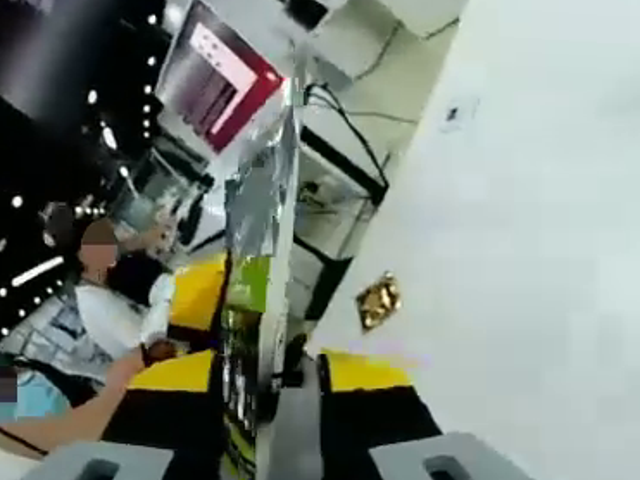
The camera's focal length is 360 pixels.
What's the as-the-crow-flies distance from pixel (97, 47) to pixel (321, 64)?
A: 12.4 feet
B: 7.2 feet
A
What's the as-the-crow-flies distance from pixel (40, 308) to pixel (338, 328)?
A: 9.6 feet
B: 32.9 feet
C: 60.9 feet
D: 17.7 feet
D
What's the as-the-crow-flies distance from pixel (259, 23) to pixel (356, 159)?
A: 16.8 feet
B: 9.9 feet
B
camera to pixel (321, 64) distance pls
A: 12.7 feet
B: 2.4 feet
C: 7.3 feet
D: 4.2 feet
A
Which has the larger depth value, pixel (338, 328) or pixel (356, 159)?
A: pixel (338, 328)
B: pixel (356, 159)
B
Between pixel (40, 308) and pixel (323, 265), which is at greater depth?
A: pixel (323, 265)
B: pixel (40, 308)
B
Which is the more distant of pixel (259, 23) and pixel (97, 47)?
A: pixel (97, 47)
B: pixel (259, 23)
B
